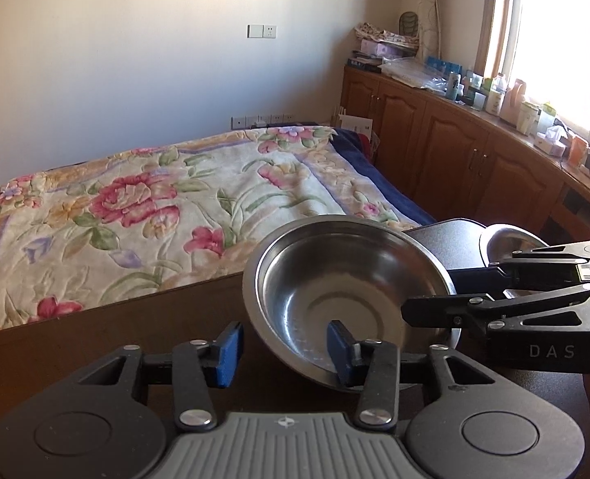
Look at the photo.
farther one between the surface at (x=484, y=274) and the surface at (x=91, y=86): The surface at (x=91, y=86)
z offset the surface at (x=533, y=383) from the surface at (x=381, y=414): 10.1 centimeters
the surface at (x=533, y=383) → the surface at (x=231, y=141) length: 108.3 centimeters
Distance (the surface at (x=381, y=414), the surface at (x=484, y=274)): 16.8 centimeters
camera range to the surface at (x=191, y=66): 143.6 centimeters
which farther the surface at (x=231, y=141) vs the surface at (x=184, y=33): The surface at (x=184, y=33)
